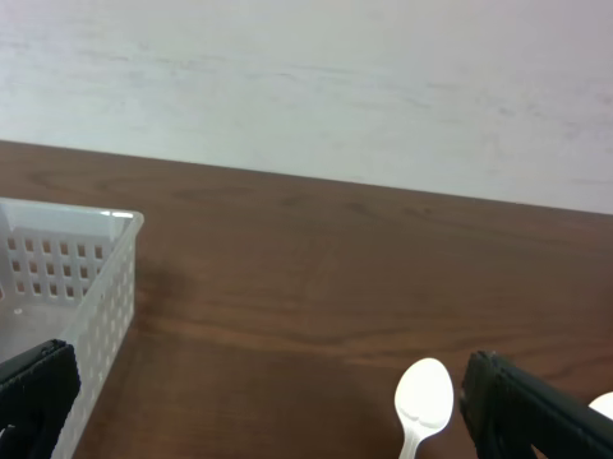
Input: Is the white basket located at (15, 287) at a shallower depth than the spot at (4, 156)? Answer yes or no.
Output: yes
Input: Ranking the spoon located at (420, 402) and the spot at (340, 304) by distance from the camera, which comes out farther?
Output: the spot at (340, 304)
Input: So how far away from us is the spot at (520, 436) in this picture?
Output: 8 cm
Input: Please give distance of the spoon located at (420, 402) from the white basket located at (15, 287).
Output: 32 cm
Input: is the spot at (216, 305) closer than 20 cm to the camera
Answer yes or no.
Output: no
